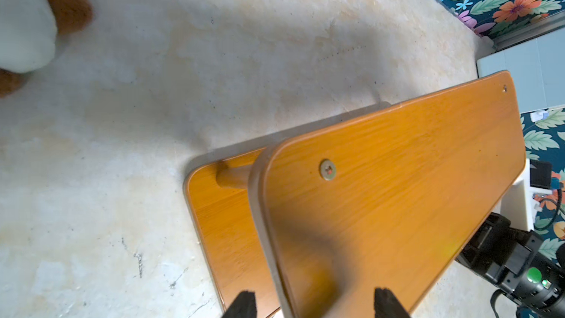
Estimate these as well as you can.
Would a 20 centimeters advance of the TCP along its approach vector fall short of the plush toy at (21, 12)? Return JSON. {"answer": false}
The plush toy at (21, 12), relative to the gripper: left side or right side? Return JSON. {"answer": "left"}
